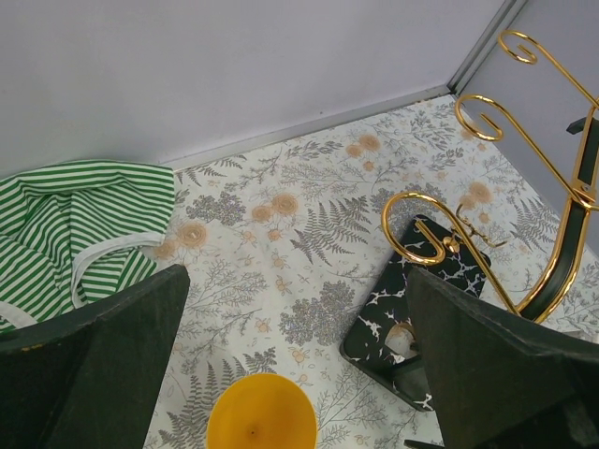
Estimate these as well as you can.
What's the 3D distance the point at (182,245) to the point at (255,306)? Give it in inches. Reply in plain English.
Best guess: 5.2 in.
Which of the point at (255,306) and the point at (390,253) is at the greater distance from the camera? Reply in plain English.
Probably the point at (390,253).
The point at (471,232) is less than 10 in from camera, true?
No.
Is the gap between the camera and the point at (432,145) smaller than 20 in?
No.
